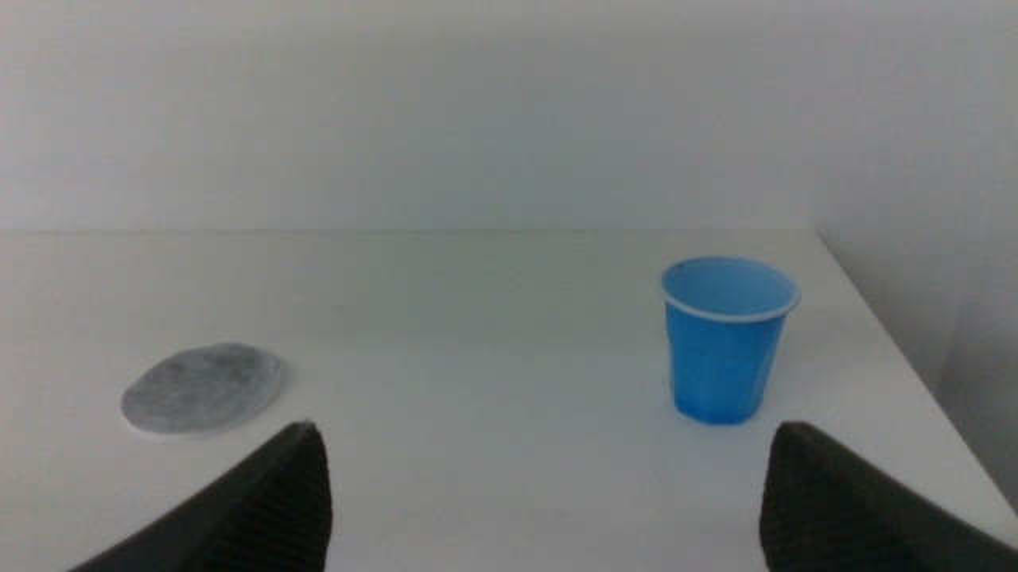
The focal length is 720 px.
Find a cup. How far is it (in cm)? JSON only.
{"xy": [729, 296], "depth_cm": 40.3}
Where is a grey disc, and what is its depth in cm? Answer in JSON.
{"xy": [210, 386], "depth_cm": 44.1}
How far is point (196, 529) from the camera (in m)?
0.08
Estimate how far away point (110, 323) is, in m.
0.53
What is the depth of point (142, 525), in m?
0.34
